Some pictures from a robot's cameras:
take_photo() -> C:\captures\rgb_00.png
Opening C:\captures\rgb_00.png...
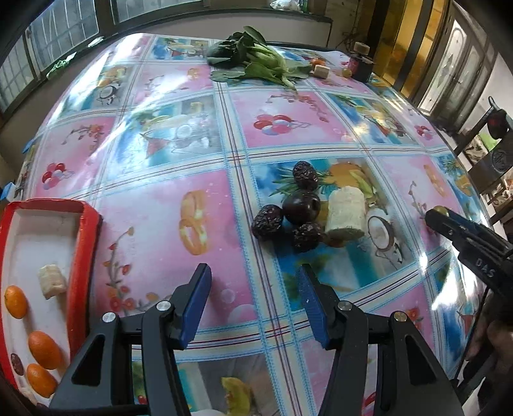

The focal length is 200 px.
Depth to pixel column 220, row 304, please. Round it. 12 centimeters
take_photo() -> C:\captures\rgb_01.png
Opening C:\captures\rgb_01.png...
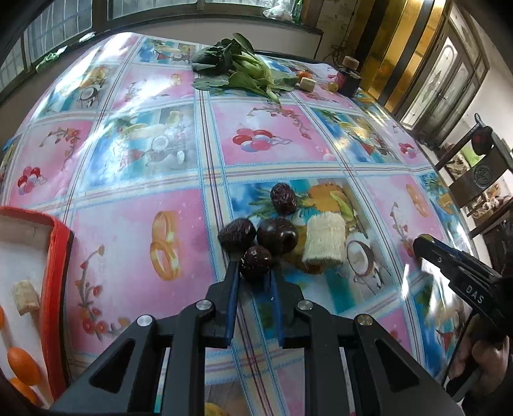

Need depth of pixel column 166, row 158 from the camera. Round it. 17 centimeters
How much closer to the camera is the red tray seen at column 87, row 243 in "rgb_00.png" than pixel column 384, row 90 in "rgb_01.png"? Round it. 83 centimeters
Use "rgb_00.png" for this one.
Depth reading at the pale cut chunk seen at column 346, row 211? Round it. 13 centimeters
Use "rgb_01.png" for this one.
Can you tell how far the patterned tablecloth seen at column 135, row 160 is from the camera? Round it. 16 centimeters
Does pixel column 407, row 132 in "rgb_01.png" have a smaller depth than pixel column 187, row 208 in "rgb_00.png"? No
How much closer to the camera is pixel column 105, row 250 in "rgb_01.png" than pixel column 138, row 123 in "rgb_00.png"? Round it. 8 centimeters
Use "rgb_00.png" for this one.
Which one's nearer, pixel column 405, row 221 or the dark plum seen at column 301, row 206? The dark plum seen at column 301, row 206
